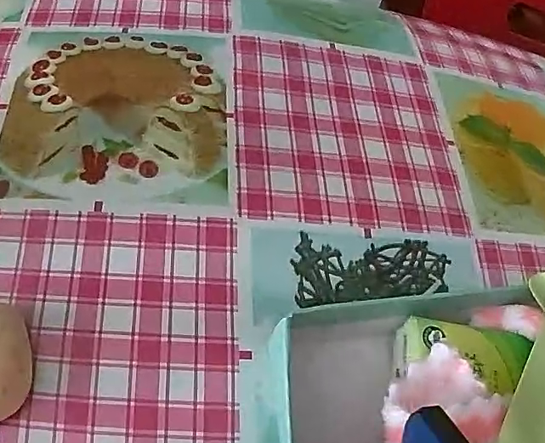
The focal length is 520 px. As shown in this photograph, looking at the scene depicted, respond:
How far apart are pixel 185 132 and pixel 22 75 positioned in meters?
0.098

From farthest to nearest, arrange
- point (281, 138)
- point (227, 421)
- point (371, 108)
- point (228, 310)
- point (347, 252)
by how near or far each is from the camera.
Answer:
point (371, 108), point (281, 138), point (347, 252), point (228, 310), point (227, 421)

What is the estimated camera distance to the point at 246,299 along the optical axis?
21.6 cm

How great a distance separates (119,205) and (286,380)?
0.110 m

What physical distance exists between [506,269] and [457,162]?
67 mm

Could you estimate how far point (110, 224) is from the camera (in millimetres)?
219

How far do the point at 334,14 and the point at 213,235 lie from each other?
0.190m

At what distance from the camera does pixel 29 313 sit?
192mm

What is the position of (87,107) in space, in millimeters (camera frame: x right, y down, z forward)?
(-92, -60, 251)

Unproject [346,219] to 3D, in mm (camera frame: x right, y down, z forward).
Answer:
(35, -1, 245)

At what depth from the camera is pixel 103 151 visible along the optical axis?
0.783 feet

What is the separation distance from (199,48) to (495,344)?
0.216 meters

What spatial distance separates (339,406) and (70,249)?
0.423 ft

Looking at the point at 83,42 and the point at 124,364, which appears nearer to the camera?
the point at 124,364

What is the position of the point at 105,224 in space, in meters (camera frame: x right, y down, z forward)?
(-0.072, 0.001, 0.219)

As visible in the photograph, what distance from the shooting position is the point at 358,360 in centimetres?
20.5

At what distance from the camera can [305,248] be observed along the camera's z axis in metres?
0.234

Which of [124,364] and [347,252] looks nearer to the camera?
[124,364]

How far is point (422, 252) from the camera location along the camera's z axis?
0.247m

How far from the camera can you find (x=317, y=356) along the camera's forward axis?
0.664 ft

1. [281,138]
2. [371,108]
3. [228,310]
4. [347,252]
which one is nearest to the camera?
[228,310]

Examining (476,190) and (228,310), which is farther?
(476,190)

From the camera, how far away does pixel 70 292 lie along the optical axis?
0.200 m
